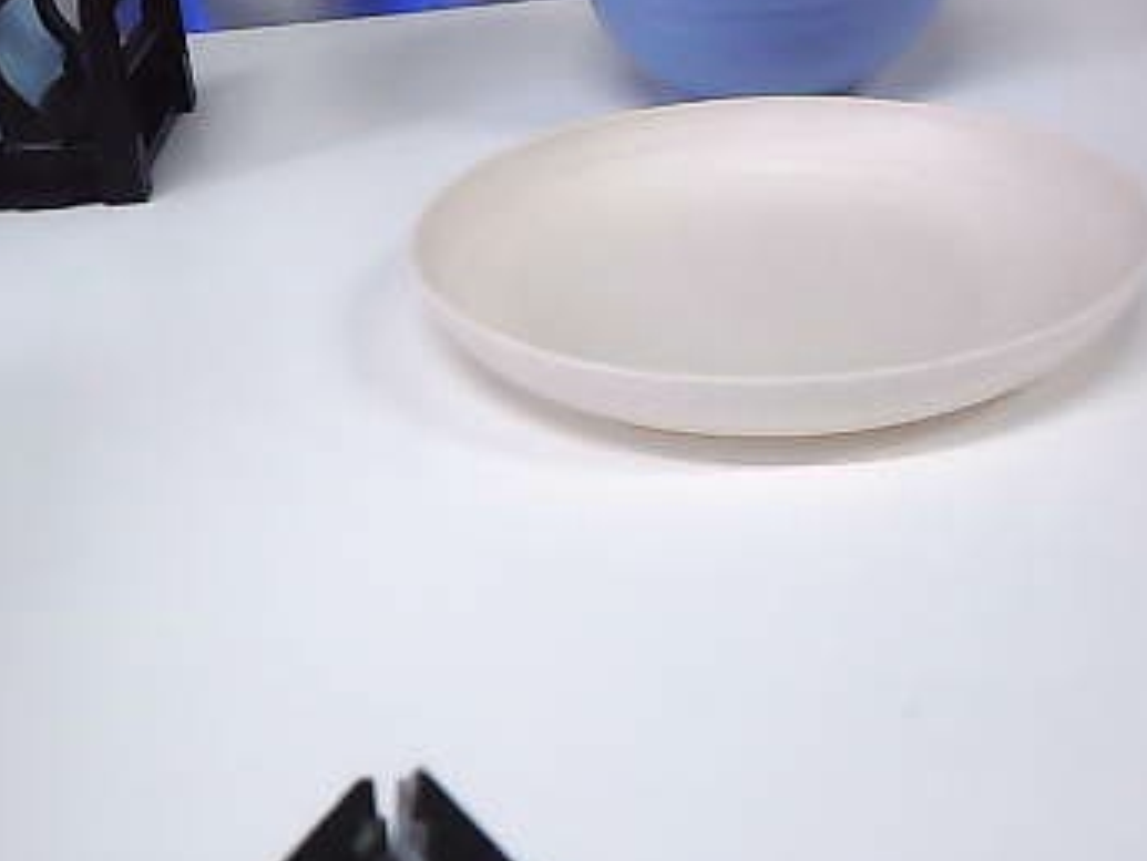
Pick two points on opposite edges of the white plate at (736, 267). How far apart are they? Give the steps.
Real span ≈ 18.9 cm
Edge pixels: (420, 277), (1145, 256)
Span in pixels = √((1145 − 420)² + (277 − 256)²) = 725 px
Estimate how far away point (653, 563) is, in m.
0.338
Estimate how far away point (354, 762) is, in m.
0.295
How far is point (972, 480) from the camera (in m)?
0.353
